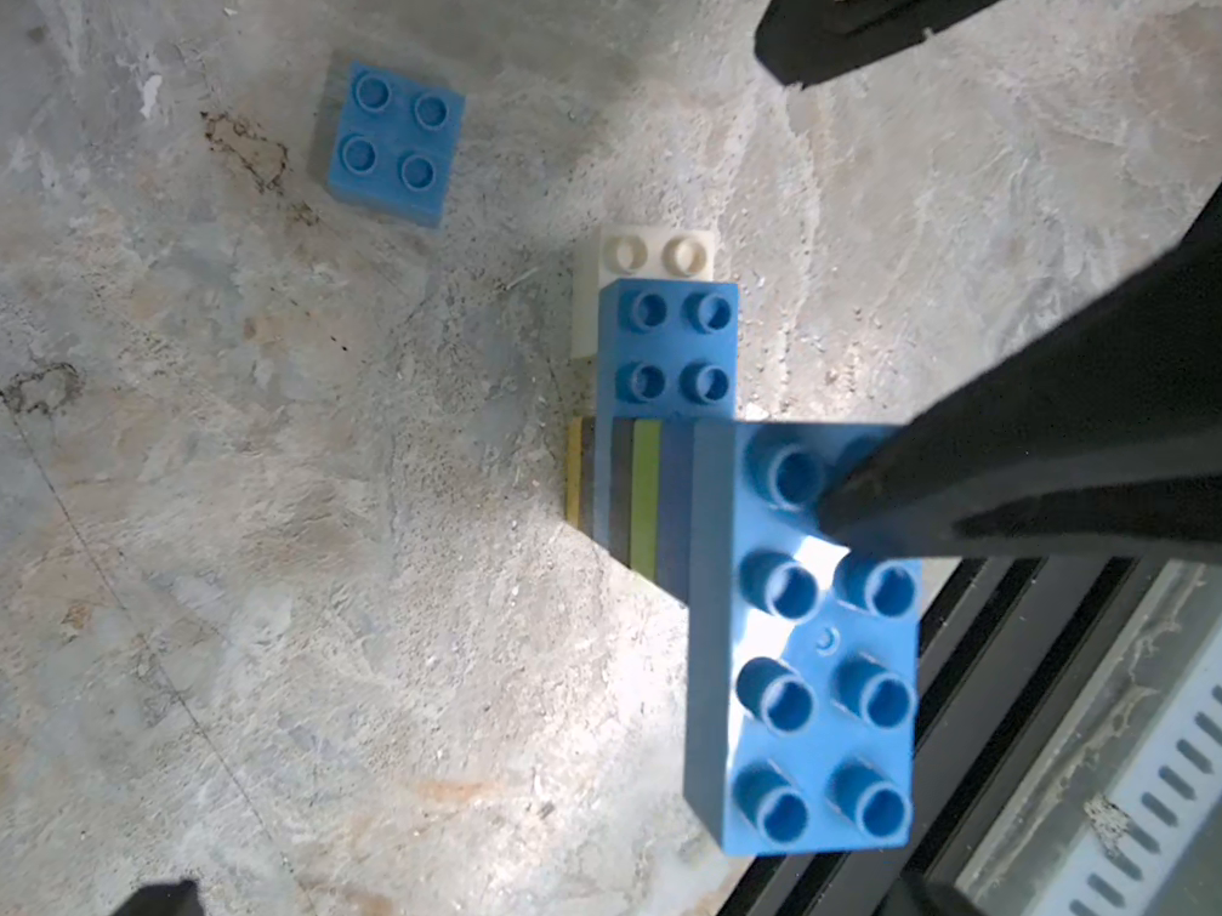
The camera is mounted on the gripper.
The span of the loose blue square brick from edge to edge is 3.3 cm.
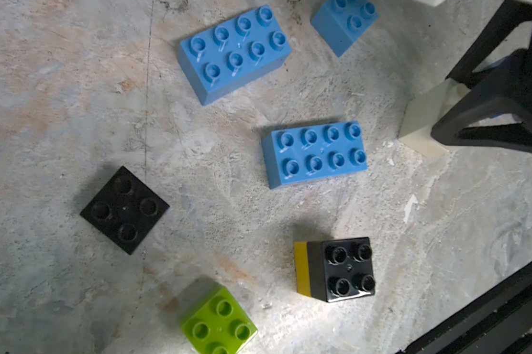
The span of the flat plate from edge to edge is 3.2 cm.
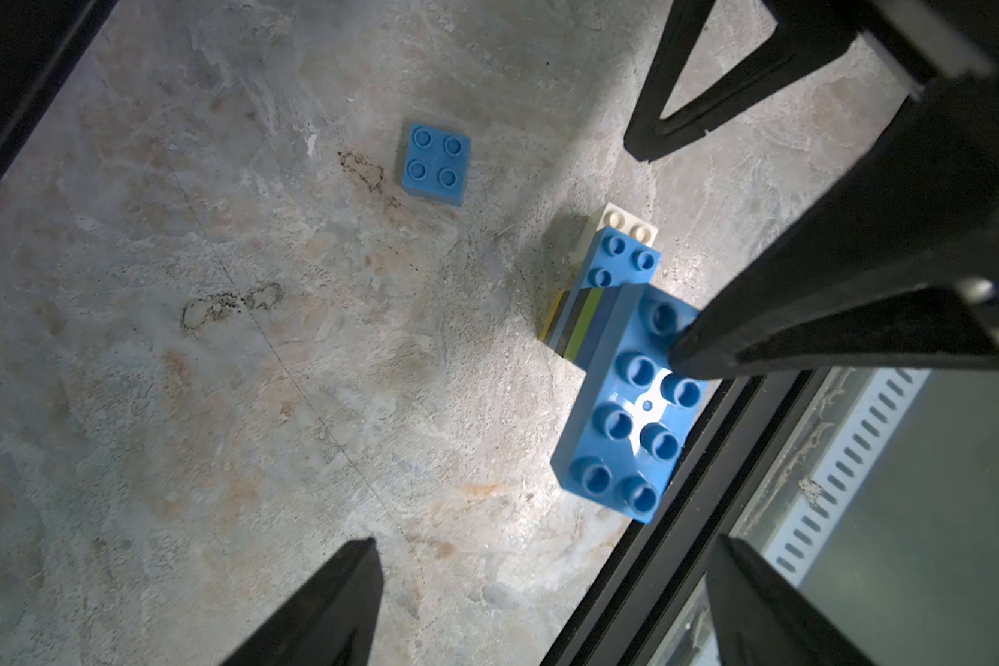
The span of the loose blue square lego brick from edge to edge is 3.3 cm.
